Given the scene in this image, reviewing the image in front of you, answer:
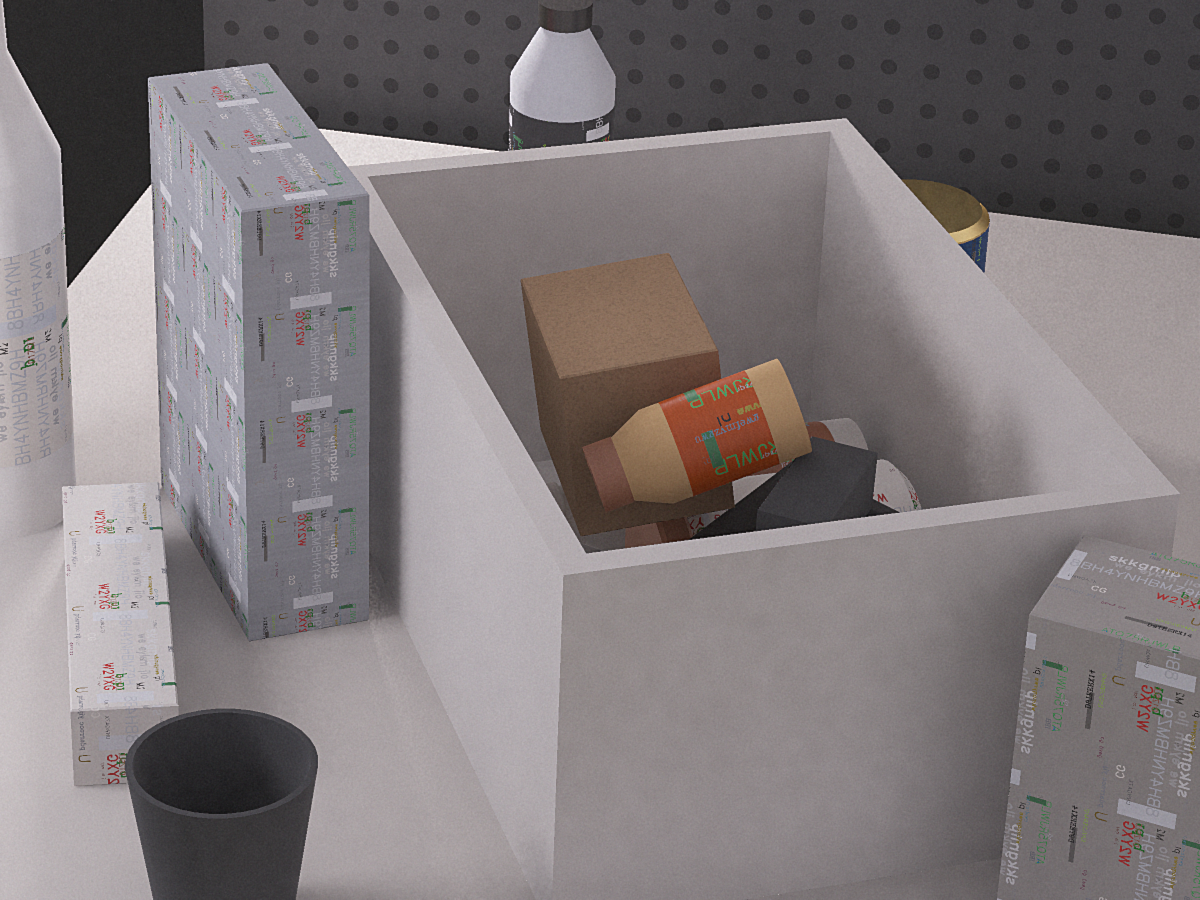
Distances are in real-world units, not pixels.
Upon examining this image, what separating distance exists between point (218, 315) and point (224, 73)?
131mm

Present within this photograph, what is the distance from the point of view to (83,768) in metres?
1.471

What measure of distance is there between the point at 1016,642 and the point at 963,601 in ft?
0.114

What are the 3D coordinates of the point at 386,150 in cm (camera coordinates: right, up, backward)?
(-12.8, 17.9, -205.6)

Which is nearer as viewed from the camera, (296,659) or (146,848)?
(146,848)

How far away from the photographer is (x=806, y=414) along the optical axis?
1.764 metres

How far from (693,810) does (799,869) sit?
0.202ft

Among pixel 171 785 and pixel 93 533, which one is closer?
pixel 171 785

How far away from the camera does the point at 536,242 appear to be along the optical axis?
1.668 m

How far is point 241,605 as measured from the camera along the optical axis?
1582 mm

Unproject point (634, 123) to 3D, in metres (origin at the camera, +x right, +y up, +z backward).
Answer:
(0.021, 0.196, -2.068)

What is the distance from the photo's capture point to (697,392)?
1.473 metres

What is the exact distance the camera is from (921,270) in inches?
62.72

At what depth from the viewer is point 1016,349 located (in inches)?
58.93

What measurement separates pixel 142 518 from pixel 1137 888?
0.506m

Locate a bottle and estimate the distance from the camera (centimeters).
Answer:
(701, 439), 146.0 centimeters

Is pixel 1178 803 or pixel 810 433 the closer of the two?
pixel 1178 803

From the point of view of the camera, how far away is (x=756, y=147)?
1.679m
